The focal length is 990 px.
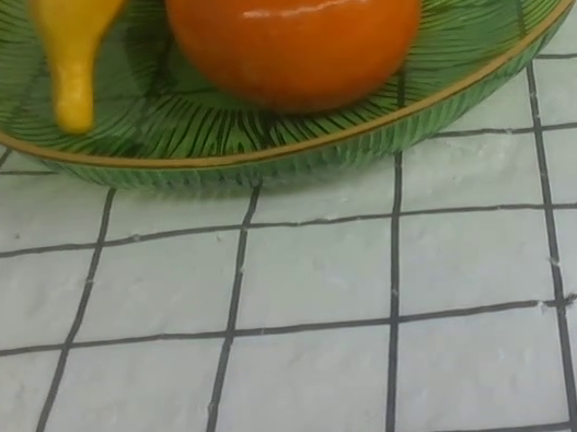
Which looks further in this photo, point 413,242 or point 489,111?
point 489,111

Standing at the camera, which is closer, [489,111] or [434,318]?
[434,318]

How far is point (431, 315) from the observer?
28.2 cm

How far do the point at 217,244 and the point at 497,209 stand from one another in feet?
0.294

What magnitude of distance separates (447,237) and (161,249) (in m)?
0.092

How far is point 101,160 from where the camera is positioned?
1.008ft

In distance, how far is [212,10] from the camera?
0.333 meters

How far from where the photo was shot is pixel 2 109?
37.9cm

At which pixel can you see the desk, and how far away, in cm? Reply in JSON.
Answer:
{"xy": [427, 301], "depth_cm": 28.6}

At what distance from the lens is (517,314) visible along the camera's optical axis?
0.902ft

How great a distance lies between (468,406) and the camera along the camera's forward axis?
25.8 centimetres

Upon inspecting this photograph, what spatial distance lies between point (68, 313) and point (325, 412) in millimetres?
93

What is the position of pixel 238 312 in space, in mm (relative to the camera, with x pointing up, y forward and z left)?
(-28, 300, 14)

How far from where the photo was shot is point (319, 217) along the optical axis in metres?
0.322

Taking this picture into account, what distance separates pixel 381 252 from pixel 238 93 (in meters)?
0.085

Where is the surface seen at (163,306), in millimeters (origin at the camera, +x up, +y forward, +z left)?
(-27, 309, 37)

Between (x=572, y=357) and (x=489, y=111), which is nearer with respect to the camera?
(x=572, y=357)

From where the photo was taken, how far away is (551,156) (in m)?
0.318
